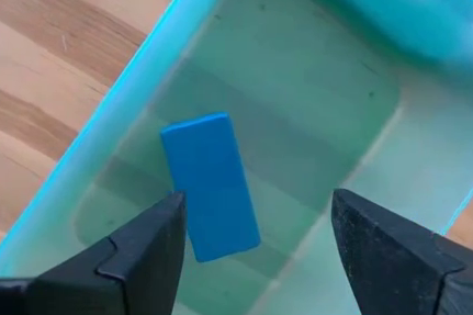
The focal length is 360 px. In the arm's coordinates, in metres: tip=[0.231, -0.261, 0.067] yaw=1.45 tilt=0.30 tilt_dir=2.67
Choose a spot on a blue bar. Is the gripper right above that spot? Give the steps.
Blue bar: pixel (209, 187)
Going straight down, the gripper lands at: (241, 178)
Error right in the image: about -0.014 m
Error up in the image: about -0.004 m
Image right, in the arm's axes = (cos(yaw), sin(yaw)) = (cos(1.45), sin(1.45)) = (0.121, 0.993)
Image up, in the arm's axes = (-sin(yaw), cos(yaw)) = (-0.993, 0.121)
Move = error right * image right + error up * image up = -0.014 * (0.121, 0.993) + (-0.004) * (-0.993, 0.121) = (0.002, -0.014) m
Target = tip + move = (0.231, -0.261) + (0.002, -0.014) = (0.233, -0.275) m
Distance to move = sqrt(0.002^2 + (-0.014)^2) = 0.014 m
Lined up (within 0.02 m)? 0.014 < 0.02, so yes
